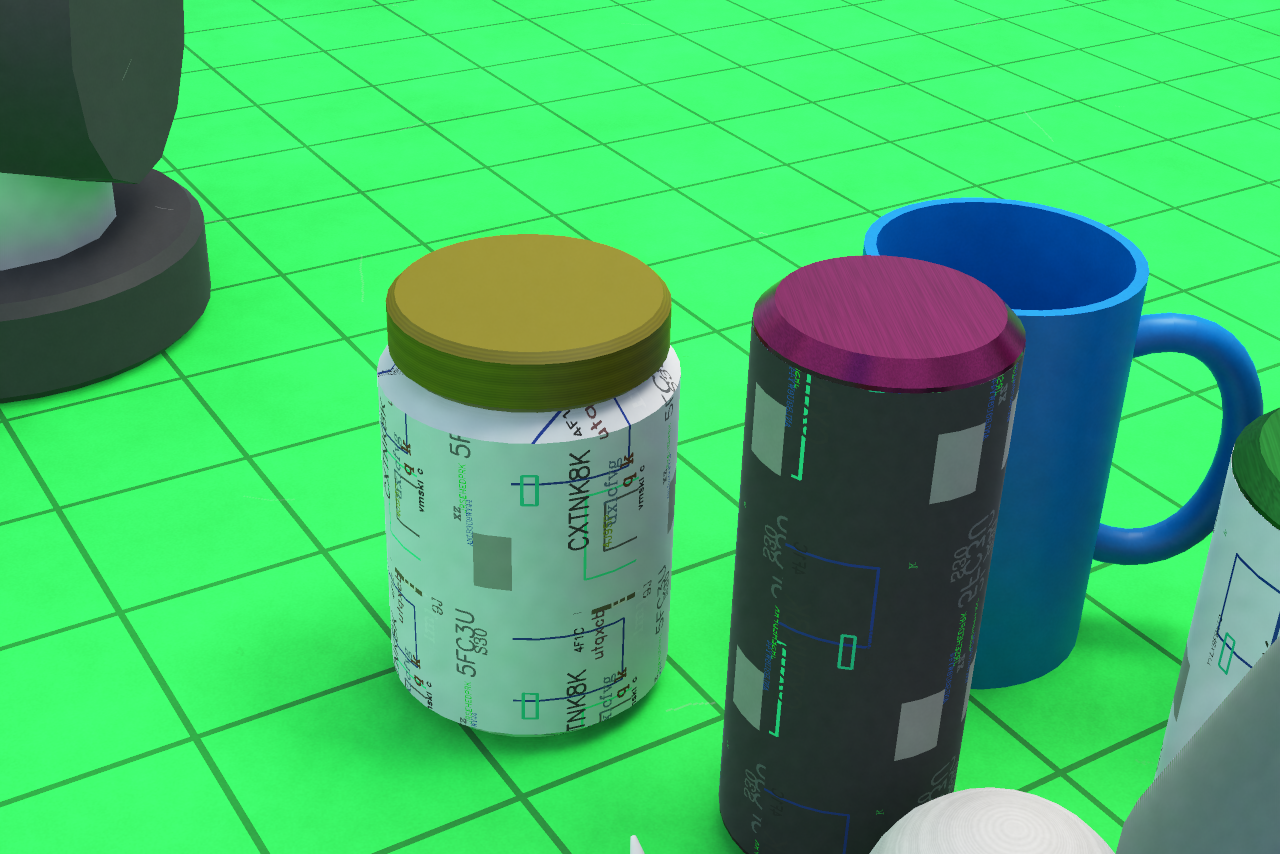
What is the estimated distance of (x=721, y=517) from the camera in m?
0.511

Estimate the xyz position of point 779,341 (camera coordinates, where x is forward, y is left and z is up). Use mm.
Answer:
(325, -26, 16)

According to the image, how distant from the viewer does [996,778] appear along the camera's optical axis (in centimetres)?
41.6

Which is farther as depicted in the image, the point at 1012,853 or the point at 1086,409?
the point at 1086,409

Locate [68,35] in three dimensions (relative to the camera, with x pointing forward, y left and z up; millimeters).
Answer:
(503, 167, 114)

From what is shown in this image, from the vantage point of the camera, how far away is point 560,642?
0.403 m

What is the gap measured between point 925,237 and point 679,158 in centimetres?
32.2

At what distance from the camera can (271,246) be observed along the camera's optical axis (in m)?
0.665

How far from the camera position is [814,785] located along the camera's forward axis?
1.193 ft

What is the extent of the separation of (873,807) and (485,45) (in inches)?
23.67

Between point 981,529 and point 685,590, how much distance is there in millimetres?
151

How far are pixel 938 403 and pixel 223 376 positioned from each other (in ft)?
1.065

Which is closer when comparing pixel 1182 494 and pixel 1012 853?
pixel 1012 853

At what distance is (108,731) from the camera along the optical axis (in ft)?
1.381

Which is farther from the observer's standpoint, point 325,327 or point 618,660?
point 325,327

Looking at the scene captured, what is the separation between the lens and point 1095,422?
41.3 centimetres

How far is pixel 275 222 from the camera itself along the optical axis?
2.247 feet
